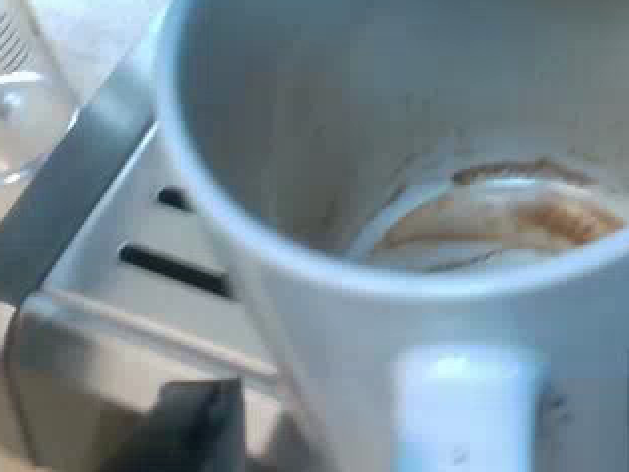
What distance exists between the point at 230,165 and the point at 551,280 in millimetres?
57

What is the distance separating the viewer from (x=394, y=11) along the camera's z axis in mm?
201

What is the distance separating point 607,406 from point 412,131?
0.077 metres

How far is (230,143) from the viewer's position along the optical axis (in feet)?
0.584

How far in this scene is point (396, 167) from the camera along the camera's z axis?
0.229 metres

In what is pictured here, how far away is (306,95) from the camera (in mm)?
202

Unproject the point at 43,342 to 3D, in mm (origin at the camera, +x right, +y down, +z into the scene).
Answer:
(-55, 22, 261)

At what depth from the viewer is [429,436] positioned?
141mm

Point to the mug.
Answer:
(487, 73)

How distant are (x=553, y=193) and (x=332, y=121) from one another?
4.8 cm

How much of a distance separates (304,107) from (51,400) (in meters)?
0.100

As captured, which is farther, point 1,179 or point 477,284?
point 1,179

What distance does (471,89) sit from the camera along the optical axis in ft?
0.715

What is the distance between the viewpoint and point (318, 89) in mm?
204

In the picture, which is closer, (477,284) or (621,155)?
(477,284)

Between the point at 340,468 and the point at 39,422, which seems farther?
the point at 39,422

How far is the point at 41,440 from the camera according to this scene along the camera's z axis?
0.286 m

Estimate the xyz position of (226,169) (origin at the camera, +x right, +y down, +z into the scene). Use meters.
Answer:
(-0.012, -0.009, 0.173)
